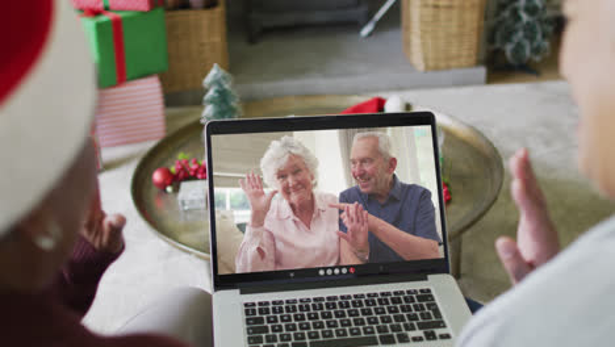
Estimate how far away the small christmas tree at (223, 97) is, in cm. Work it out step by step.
Edges: (217, 63), (217, 120)
Actual size ≈ 18.7 cm
Size in the image = 120 - 63 = 57 px
Focal length ≈ 580 px
Depth = focal length · actual size / size in the image = 580 · 18.7 / 57 = 190.3 cm
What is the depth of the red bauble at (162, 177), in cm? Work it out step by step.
Edges: (162, 166), (162, 190)
Actual size ≈ 7.0 cm
Size in the image = 190 - 166 = 24 px
Depth = focal length · actual size / size in the image = 580 · 7.0 / 24 = 169.2 cm
